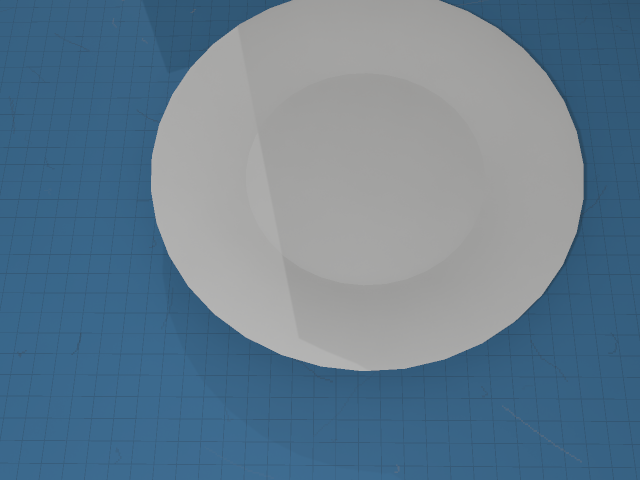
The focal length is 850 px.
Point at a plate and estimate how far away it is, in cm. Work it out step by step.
Position in the image: (367, 181)
Opposite edges: (151, 185), (583, 185)
Span in the image = 583 − 151 = 432 px
True span ≈ 20.3 cm
Distance from the camera = focal length × true span ÷ span in the image = 850 × 20.3 ÷ 432 = 39.9 cm
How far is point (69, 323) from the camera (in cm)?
39.4
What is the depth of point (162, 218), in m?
0.396
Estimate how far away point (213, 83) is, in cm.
42.9
